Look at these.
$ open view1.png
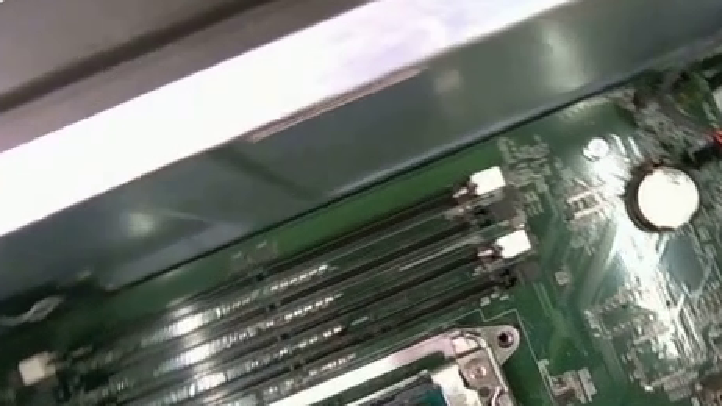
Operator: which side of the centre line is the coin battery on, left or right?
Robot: right
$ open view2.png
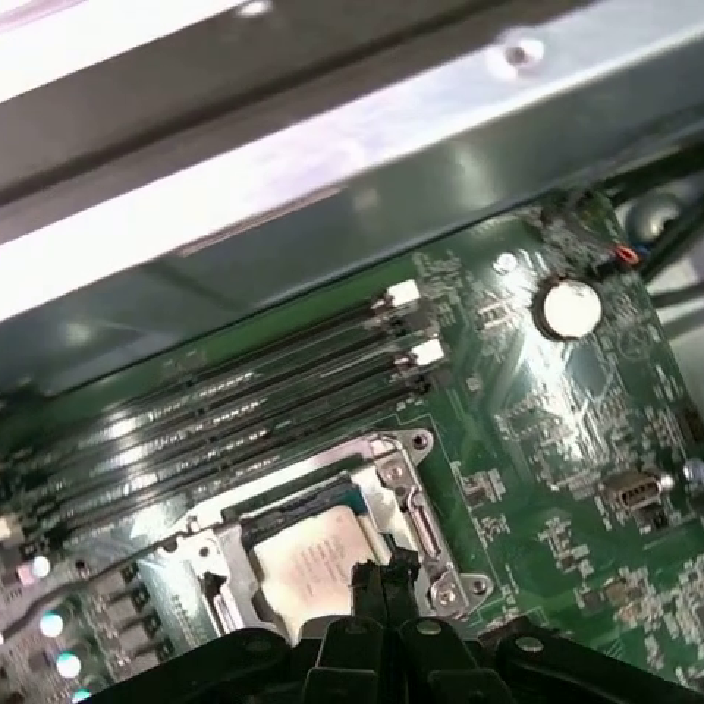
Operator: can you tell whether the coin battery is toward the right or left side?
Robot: right
